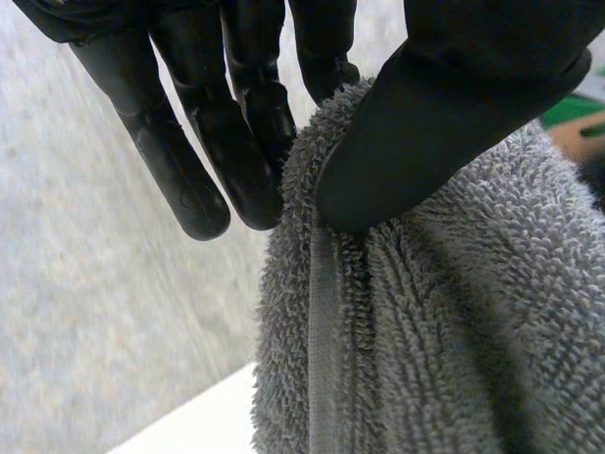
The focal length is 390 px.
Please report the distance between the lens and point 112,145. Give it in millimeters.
Close to 654 mm.

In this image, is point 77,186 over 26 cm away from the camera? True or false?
true

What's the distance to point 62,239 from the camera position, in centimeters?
I'd say 60.8 cm.

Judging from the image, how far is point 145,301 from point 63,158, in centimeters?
It's about 26.7 cm.

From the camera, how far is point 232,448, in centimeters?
Around 48.4 cm.

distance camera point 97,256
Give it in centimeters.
It's about 62.9 cm away.

